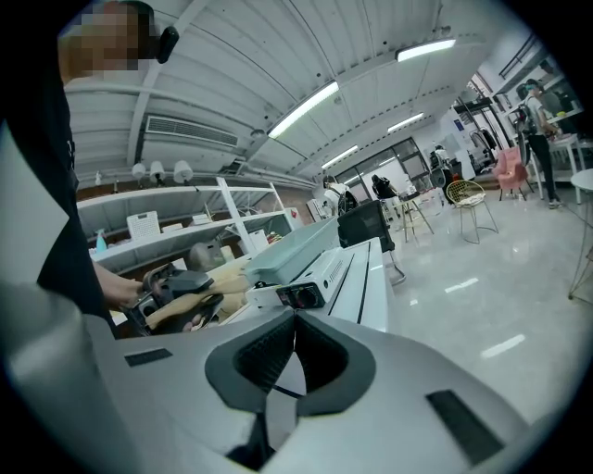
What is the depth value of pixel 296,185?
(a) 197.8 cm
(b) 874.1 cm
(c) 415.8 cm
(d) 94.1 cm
(c) 415.8 cm
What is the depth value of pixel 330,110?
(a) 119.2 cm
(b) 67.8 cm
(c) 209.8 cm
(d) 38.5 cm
(c) 209.8 cm
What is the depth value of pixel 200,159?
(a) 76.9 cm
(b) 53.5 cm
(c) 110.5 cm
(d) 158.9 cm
(d) 158.9 cm
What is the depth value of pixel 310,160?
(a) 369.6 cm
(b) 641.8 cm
(a) 369.6 cm
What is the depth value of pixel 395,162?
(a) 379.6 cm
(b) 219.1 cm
(a) 379.6 cm
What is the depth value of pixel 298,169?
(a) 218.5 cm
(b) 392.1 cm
(b) 392.1 cm
